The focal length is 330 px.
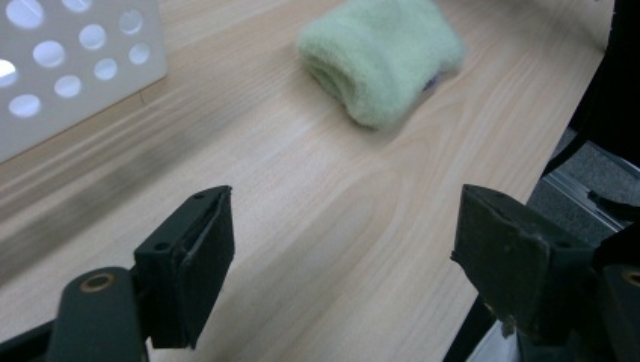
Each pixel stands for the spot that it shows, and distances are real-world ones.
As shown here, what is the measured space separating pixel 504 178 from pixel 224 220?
0.522ft

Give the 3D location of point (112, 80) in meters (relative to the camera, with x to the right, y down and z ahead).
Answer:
(-0.086, -0.042, 0.135)

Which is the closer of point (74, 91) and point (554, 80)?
point (74, 91)

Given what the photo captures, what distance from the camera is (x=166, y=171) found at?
0.453 ft

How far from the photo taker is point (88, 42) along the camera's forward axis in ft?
0.38

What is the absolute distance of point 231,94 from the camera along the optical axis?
16.6 cm

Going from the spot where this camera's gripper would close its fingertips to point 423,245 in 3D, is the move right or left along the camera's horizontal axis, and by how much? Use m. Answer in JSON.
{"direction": "right", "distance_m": 0.038}

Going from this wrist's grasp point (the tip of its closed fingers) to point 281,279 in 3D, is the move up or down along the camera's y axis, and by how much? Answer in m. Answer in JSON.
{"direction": "down", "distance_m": 0.031}

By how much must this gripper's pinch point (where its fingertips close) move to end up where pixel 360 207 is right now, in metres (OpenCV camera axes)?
(0.009, 0.005, 0.038)

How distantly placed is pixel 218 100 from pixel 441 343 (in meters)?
0.15

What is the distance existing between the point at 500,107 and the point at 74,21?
8.82 inches

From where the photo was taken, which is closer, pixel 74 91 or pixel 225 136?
pixel 74 91

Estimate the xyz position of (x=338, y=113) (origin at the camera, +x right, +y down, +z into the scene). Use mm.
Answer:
(10, -36, 177)

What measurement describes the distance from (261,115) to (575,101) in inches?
8.87

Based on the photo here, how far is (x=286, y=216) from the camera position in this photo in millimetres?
141

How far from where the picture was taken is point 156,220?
127mm

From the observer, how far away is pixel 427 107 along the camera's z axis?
0.642ft

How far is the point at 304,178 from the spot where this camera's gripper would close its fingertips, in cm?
4.3

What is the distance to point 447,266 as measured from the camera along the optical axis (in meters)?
0.15

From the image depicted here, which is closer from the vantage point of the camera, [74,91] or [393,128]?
[74,91]

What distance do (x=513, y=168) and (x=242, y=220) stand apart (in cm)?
15.5

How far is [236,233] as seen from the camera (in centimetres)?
13.2

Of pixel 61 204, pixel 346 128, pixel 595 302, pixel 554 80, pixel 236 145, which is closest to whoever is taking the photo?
pixel 595 302

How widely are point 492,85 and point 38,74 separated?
0.796 feet

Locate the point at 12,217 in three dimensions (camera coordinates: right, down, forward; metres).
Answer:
(-0.109, 0.013, 0.116)

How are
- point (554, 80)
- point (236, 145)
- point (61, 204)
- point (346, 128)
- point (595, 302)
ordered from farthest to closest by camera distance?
point (554, 80), point (346, 128), point (236, 145), point (61, 204), point (595, 302)

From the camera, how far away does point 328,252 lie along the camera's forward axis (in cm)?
13.7
